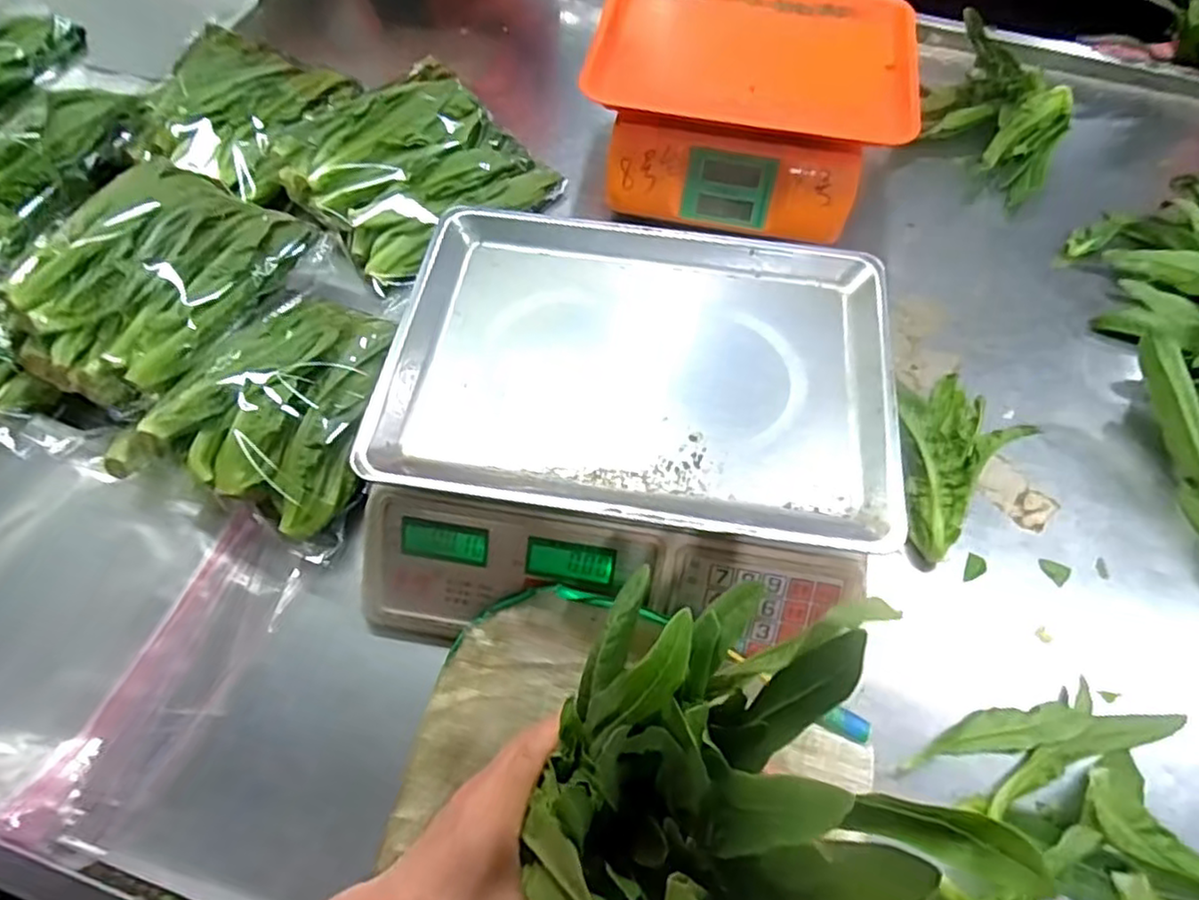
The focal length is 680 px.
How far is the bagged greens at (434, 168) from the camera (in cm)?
66.5
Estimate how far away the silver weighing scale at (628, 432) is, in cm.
50.7
